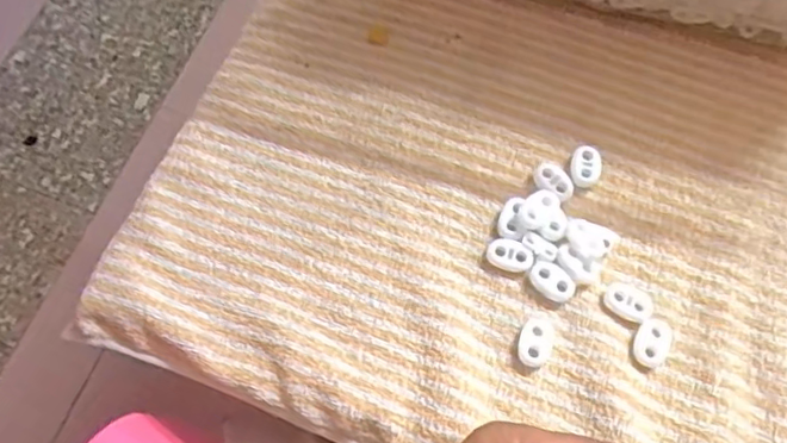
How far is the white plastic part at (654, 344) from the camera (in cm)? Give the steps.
Edges: (652, 318), (652, 369)
Real size ≈ 2.4 cm
Apparent size = 369 - 318 = 51 px
Focal length ≈ 710 px
Depth = focal length · real size / apparent size = 710 · 2.4 / 51 = 33.4 cm
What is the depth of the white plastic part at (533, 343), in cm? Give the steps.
Edges: (535, 318), (535, 368)
Real size ≈ 2.4 cm
Apparent size = 368 - 318 = 50 px
Depth = focal length · real size / apparent size = 710 · 2.4 / 50 = 34.1 cm
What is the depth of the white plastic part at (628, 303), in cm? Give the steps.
Edges: (604, 291), (652, 314)
Real size ≈ 2.5 cm
Apparent size = √((652 - 604)² + (314 - 291)²) = 53 px
Depth = focal length · real size / apparent size = 710 · 2.5 / 53 = 33.5 cm
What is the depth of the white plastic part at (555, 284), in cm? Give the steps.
Edges: (532, 266), (572, 297)
Real size ≈ 2.4 cm
Apparent size = √((572 - 532)² + (297 - 266)²) = 51 px
Depth = focal length · real size / apparent size = 710 · 2.4 / 51 = 33.4 cm
